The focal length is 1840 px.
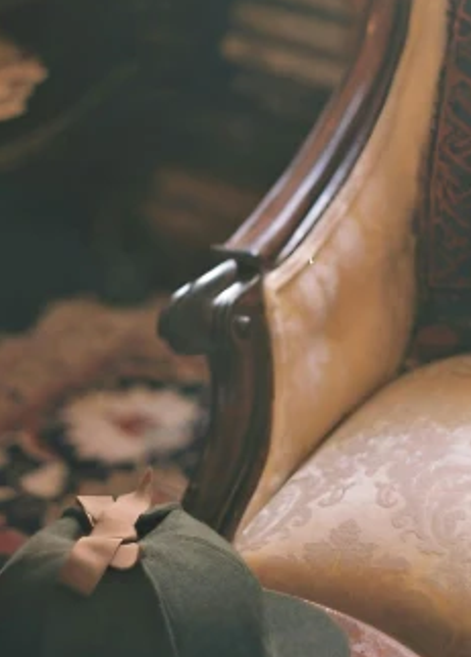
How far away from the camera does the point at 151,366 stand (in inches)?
104

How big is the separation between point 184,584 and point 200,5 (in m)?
1.78

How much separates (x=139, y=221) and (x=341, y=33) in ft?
1.51

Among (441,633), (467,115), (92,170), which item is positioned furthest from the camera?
(92,170)

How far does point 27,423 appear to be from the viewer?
98.0 inches

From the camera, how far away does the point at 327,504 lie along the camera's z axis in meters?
1.56

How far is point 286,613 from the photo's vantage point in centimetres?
135

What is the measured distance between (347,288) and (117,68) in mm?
979

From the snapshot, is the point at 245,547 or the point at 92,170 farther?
the point at 92,170

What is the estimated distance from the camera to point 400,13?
6.06 ft

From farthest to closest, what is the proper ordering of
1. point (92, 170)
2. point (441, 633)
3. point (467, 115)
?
1. point (92, 170)
2. point (467, 115)
3. point (441, 633)

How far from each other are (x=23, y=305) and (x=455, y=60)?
3.84ft

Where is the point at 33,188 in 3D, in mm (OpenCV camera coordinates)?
(-278, -192, 2521)

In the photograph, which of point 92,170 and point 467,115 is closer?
point 467,115

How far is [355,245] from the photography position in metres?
1.75

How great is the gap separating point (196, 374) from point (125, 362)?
0.11 meters

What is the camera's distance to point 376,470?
1.59 metres

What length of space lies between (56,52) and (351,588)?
1313 mm

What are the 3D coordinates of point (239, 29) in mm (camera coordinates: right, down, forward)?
(6, -448, 2742)

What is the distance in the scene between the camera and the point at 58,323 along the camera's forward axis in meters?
2.74

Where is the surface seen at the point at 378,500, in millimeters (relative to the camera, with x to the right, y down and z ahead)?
(120, 145, 1555)

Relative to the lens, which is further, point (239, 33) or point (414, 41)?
point (239, 33)

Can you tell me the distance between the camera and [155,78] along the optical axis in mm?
2766
